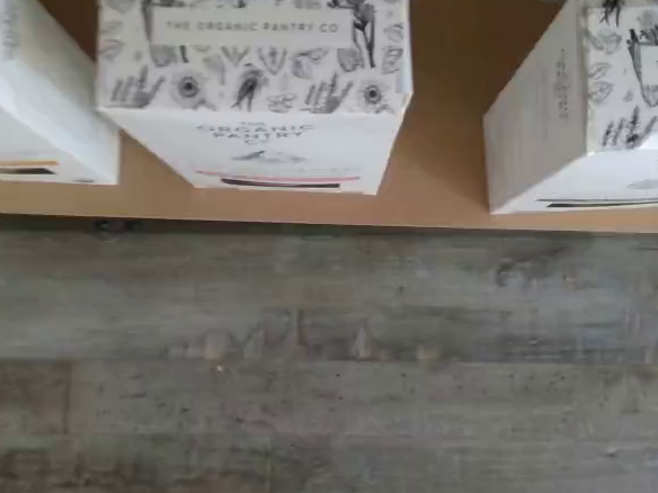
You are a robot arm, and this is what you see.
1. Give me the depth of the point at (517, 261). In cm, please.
About 51.1 centimeters.
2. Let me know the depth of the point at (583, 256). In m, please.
About 0.511 meters.
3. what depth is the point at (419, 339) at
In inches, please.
About 19.8 inches.
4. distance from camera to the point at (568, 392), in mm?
About 498 millimeters.
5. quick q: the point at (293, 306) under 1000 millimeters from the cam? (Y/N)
Y.
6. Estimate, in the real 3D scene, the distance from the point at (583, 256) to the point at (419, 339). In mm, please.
About 138 millimeters.
